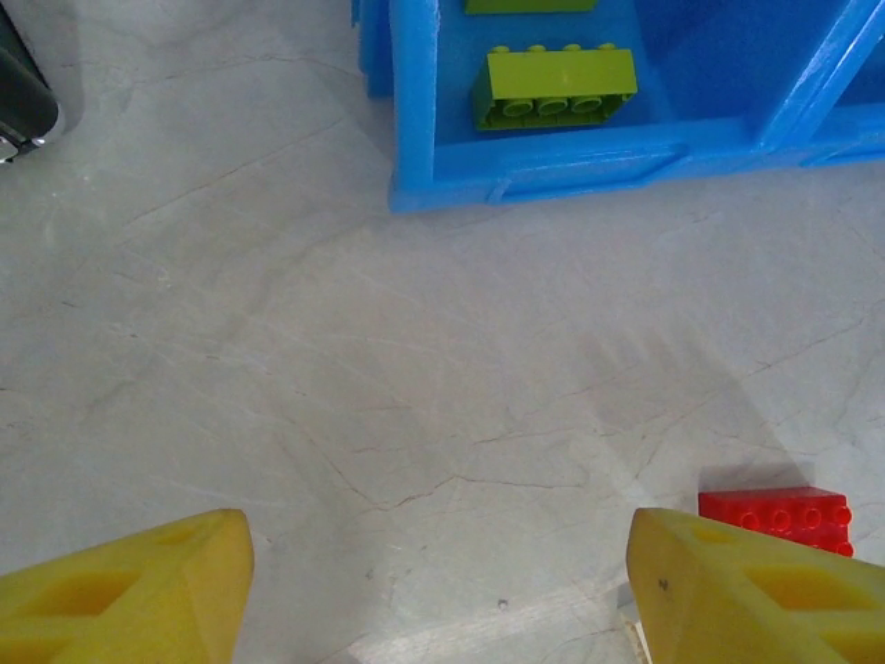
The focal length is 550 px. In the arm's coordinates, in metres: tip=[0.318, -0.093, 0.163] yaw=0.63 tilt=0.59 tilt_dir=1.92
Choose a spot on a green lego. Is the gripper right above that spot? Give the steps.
Green lego: pixel (553, 86)
Where the gripper would land: (376, 452)
Gap right in the picture ≈ 0.069 m
Gap up in the picture ≈ 0.151 m
Picture right, in the arm's axes = (cos(yaw), sin(yaw)) = (cos(0.63), sin(0.63)) = (0.808, 0.589)
Picture up, in the arm's axes = (-sin(yaw), cos(yaw)) = (-0.589, 0.808)
Move = gap right * picture right + gap up * picture up = 0.069 * (0.808, 0.589) + 0.151 * (-0.589, 0.808) = (-0.033, 0.163) m
Target = tip + move = (0.318, -0.093) + (-0.033, 0.163) = (0.285, 0.070) m
Distance to move = sqrt((-0.033)^2 + 0.163^2) = 0.166 m
Lined up (within 0.02 m)? 0.166 >= 0.02, so no
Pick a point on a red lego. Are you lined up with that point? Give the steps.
Red lego: pixel (775, 515)
Where the gripper would land: (376, 452)
Gap right in the picture ≈ 0.174 m
Gap up in the picture ≈ -0.031 m
Picture right, in the arm's axes = (cos(yaw), sin(yaw)) = (cos(0.63), sin(0.63)) = (0.808, 0.589)
Picture up, in the arm's axes = (-sin(yaw), cos(yaw)) = (-0.589, 0.808)
Move = gap right * picture right + gap up * picture up = 0.174 * (0.808, 0.589) + (-0.031) * (-0.589, 0.808) = (0.159, 0.077) m
Target = tip + move = (0.318, -0.093) + (0.159, 0.077) = (0.477, -0.016) m
Distance to move = sqrt(0.159^2 + 0.077^2) = 0.177 m
Lined up (within 0.02 m)? 0.177 >= 0.02, so no
